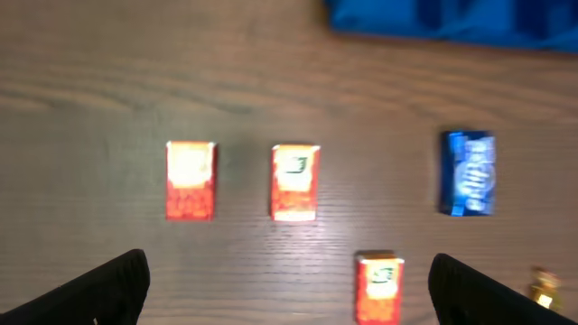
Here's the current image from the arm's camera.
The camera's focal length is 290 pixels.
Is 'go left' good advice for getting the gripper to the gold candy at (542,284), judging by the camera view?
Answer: No
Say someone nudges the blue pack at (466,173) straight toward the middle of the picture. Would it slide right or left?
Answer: Left
